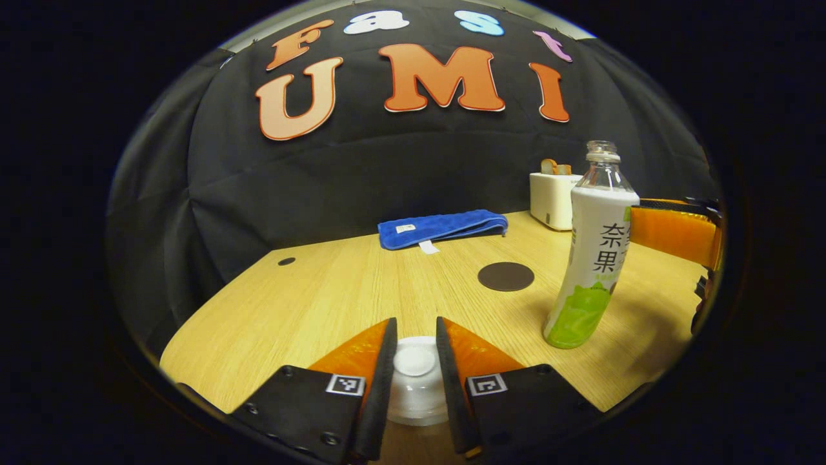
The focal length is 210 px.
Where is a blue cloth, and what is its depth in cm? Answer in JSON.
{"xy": [440, 227], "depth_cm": 57.5}
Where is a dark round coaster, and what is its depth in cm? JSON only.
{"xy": [506, 275], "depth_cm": 32.9}
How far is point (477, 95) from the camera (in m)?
0.462
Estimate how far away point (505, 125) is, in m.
0.517
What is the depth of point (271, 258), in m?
0.549
